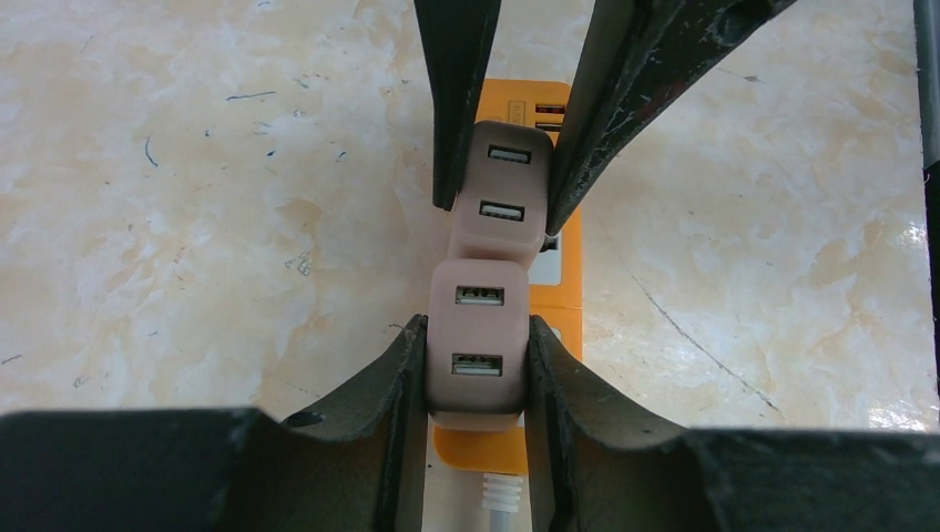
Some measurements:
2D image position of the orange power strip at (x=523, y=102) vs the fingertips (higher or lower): higher
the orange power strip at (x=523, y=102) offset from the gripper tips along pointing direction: 103 mm
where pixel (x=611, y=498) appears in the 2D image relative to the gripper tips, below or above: below
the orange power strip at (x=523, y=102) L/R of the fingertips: right
